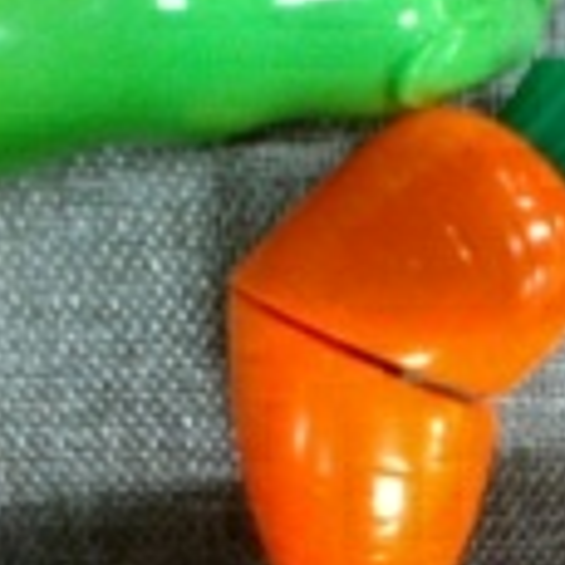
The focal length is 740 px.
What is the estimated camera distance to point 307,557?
8.5 centimetres

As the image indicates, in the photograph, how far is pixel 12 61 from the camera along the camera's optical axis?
0.069 meters

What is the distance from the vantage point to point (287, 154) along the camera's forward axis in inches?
4.22

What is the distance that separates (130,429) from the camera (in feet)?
0.373

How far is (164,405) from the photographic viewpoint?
0.113 metres

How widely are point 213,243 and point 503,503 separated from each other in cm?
6.1

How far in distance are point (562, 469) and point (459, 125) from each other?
0.061m

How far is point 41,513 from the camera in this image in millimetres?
115

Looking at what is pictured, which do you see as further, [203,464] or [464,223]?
[203,464]

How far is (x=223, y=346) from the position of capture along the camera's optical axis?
11.2 cm

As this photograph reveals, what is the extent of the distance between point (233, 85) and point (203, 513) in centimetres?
6.8

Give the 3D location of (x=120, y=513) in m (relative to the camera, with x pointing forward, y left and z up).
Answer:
(0.116, 0.025, -0.036)

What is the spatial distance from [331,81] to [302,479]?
4.4 centimetres

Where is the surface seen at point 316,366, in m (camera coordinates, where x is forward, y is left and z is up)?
(0.082, -0.004, -0.009)

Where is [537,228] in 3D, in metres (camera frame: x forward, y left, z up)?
(0.080, -0.028, 0.006)

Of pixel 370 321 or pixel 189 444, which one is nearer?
pixel 370 321

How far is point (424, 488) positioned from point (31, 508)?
0.064 m

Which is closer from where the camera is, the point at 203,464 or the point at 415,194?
the point at 415,194

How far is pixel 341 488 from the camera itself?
82 mm

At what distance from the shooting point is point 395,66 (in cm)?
8.0
